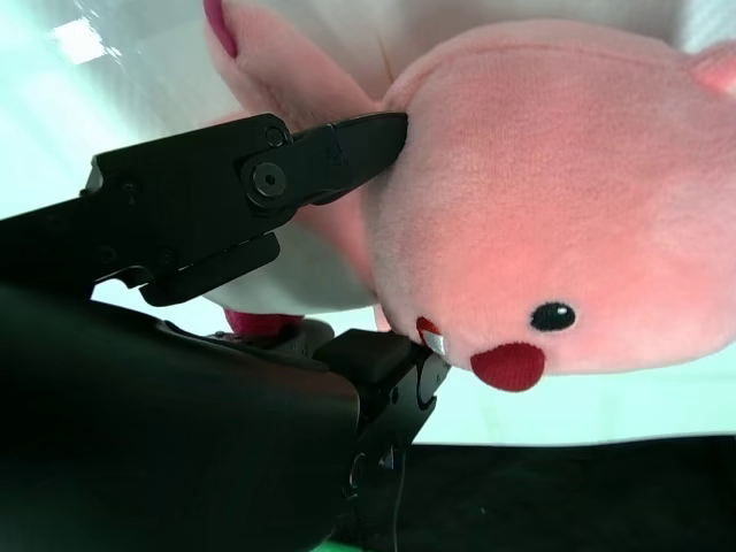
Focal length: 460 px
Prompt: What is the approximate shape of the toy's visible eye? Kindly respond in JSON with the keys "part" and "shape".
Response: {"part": "eye", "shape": "oval"}

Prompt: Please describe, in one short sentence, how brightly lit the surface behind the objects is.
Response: The surface is very brightly lit and appears nearly white, with a slight greenish tint in places.

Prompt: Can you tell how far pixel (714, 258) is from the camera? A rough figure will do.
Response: 110 millimeters

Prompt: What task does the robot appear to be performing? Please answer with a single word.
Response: Grasping

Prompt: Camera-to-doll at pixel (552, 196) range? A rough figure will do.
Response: 110 millimeters

